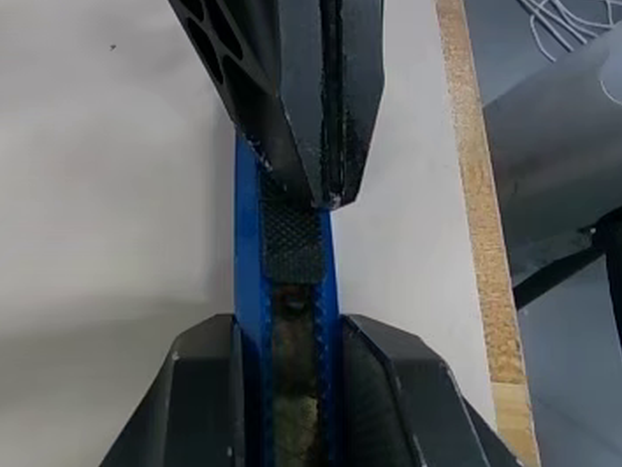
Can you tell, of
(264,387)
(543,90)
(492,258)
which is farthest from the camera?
(543,90)

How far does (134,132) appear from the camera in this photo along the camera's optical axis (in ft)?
0.42

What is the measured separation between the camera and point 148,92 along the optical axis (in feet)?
0.44

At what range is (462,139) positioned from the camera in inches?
5.45

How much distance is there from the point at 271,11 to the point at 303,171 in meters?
0.02

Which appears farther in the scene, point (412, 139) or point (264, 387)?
point (412, 139)

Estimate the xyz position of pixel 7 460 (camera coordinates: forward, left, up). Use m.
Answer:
(0.089, 0.041, -0.031)

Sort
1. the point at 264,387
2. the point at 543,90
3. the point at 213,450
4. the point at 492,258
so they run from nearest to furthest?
the point at 213,450
the point at 264,387
the point at 492,258
the point at 543,90

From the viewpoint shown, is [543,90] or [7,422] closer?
[7,422]

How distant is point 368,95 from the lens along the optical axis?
90 millimetres

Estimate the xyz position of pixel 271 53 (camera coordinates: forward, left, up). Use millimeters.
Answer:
(87, 5, 22)

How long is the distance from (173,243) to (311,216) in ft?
0.09

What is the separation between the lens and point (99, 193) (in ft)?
0.39

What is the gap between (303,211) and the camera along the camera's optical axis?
0.10 metres

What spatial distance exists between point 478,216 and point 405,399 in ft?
0.21

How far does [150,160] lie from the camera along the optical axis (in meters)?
0.12

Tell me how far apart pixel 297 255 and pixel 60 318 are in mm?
38

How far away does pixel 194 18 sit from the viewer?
10.0cm

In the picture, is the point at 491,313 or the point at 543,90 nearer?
the point at 491,313

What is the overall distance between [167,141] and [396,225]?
4.4 centimetres

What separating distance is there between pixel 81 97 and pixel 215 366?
0.253ft

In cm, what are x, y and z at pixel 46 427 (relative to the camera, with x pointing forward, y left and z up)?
(9.2, 3.7, -2.7)

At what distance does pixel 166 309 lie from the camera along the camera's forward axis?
0.11 m
